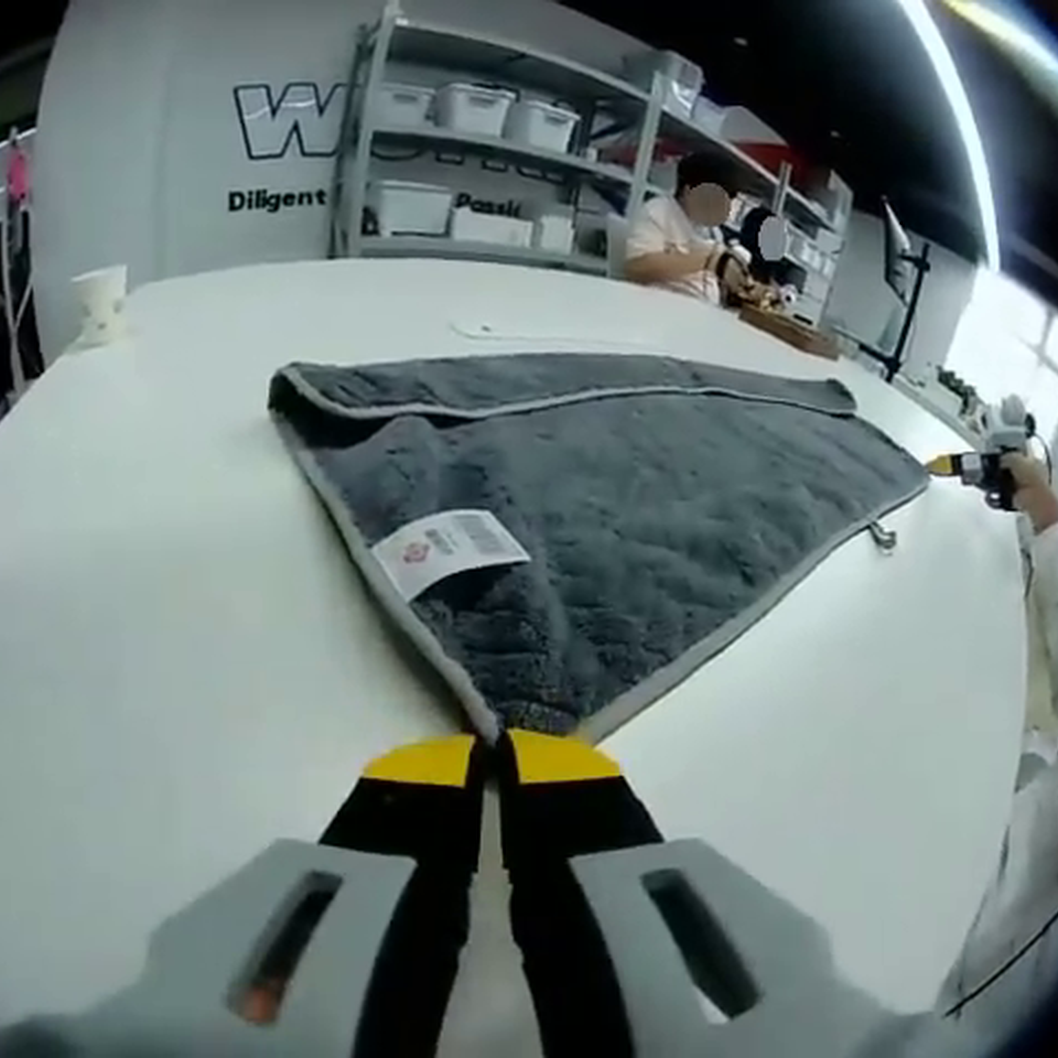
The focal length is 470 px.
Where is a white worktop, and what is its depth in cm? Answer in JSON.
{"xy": [104, 640], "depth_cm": 12.5}
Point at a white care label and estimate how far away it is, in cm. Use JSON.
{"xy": [446, 547], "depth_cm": 15.8}
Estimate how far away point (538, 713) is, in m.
0.124
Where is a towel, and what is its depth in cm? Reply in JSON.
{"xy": [633, 508], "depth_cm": 22.0}
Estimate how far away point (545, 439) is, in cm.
25.0
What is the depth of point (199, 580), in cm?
15.7
